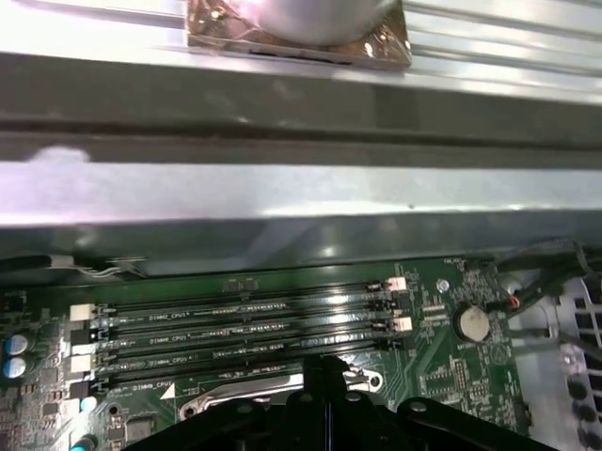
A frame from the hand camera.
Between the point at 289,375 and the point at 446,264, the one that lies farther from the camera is the point at 446,264.
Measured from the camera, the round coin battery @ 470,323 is 21.5 centimetres away.
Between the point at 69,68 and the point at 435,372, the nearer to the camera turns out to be the point at 69,68.
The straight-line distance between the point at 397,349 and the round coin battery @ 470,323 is 4.8 centimetres.
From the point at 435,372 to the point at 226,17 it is 25.1 centimetres.
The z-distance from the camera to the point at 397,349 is 20.5 centimetres.
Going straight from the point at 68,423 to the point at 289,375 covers 9.8 centimetres.
